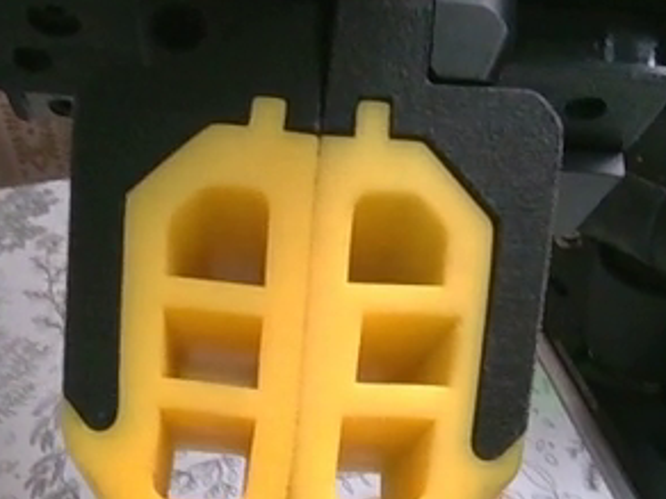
Along the viewing direction, how far away is pixel (455, 55) in m?
Answer: 0.100
distance camera pixel (530, 48)
Answer in m.
Answer: 0.128
From the viewpoint of this shot, is pixel (480, 131) under 0.06 m away? (yes/no)
Answer: No
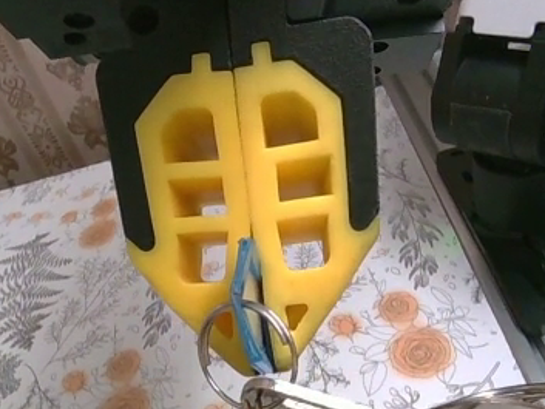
Along the viewing direction, how far away is pixel (531, 107) in m?
Answer: 0.336
distance camera pixel (480, 239)
Answer in m.
Answer: 0.428
From the viewpoint of this shot, is pixel (111, 57) under 0.2 m away? (yes/no)
Answer: Yes
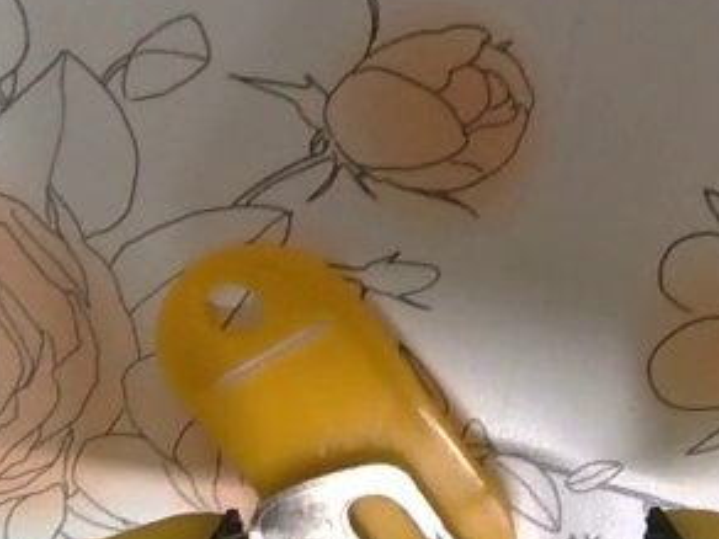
Along the viewing direction, how far away is pixel (599, 203) in m?
Answer: 0.092
distance camera pixel (104, 166)
Answer in m.
Answer: 0.095
From the viewpoint of this shot, is pixel (574, 409) under 0.079 m away? (yes/no)
Answer: No
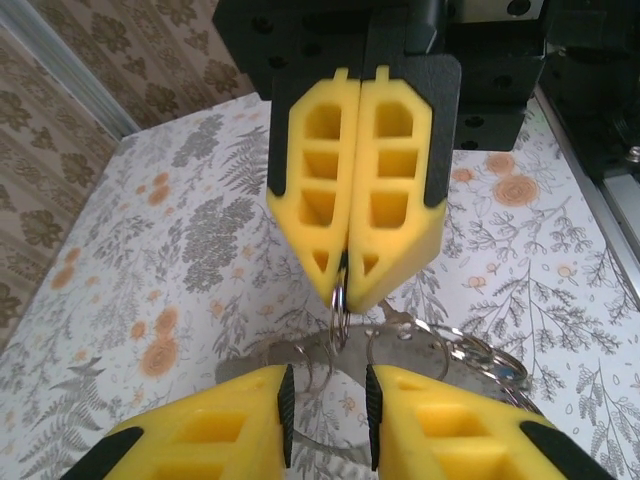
Along the viewing direction, how far away is pixel (511, 209) in m?
Answer: 0.363
distance camera pixel (139, 120)
Answer in m.
Answer: 0.826
From the viewpoint of this shot, is pixel (313, 383) under 0.7 m away? (yes/no)
Answer: Yes
